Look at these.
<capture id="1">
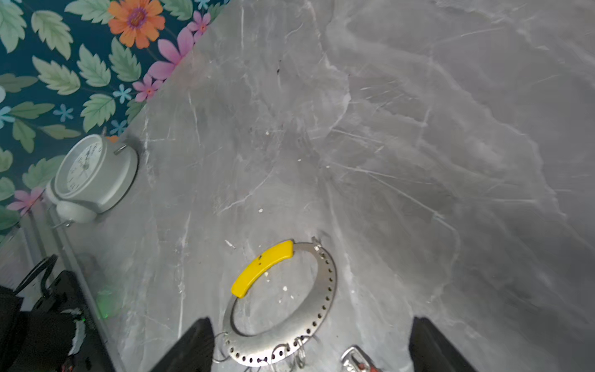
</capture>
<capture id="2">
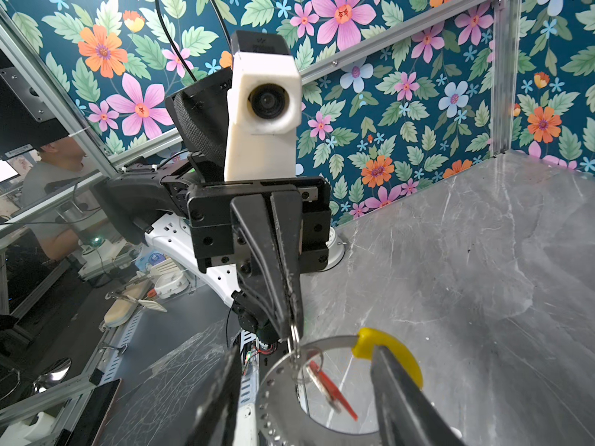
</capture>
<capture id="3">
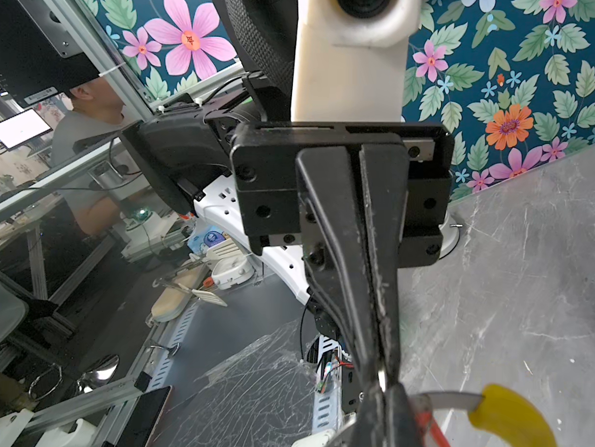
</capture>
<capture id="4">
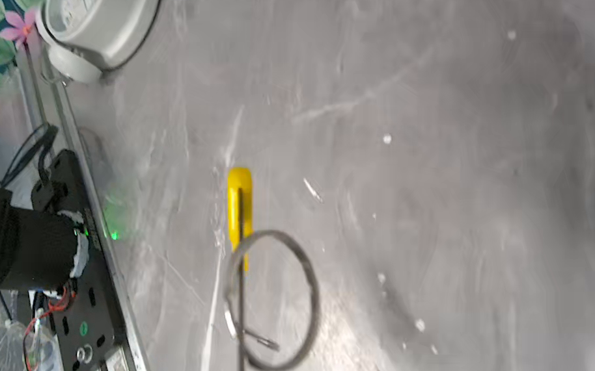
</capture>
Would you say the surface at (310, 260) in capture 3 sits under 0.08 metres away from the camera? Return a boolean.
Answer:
False
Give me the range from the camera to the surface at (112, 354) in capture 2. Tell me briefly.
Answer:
Roughly 0.687 metres from the viewpoint.
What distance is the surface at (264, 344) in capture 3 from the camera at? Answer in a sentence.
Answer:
I'd say 0.649 metres.
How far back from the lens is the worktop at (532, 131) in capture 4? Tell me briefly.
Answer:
About 0.214 metres from the camera.
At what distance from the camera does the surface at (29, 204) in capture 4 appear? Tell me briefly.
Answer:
Roughly 0.443 metres from the viewpoint.
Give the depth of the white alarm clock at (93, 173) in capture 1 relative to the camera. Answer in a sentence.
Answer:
I'd say 0.423 metres.
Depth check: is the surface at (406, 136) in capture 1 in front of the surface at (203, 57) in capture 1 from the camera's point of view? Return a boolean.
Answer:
True
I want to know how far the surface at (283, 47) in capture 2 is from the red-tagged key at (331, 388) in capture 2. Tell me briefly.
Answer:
Straight line: 0.177 metres.
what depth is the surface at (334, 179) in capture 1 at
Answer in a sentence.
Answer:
That's 0.313 metres.
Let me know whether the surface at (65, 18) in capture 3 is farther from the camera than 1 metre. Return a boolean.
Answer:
False
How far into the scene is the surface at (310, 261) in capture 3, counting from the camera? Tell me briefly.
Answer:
Roughly 0.147 metres.
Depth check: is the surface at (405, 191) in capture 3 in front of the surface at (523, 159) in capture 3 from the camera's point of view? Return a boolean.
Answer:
True
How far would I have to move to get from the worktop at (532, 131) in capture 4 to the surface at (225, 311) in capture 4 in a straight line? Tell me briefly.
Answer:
Estimated: 0.193 metres.
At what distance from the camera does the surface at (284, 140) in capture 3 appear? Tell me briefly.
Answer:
Maybe 0.139 metres.
